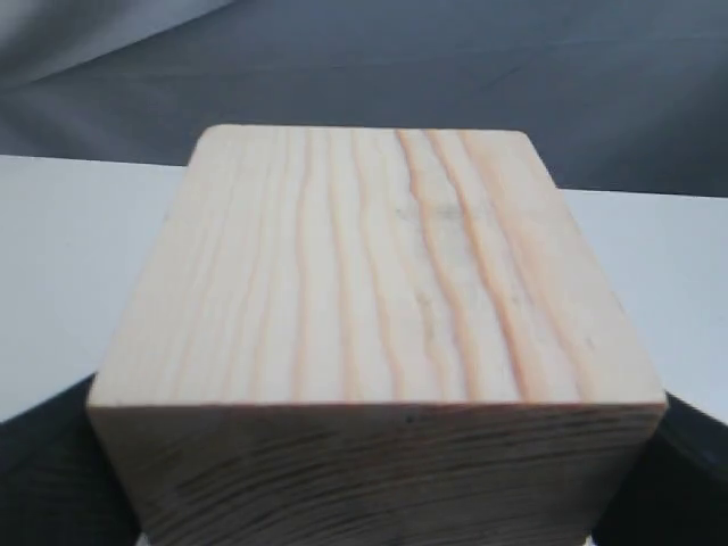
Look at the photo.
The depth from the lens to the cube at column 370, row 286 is 7.9 cm.
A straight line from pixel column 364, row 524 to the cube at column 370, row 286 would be 3.3 cm long.
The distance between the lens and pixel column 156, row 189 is 46.6 cm.
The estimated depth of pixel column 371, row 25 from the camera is 84.0 cm.
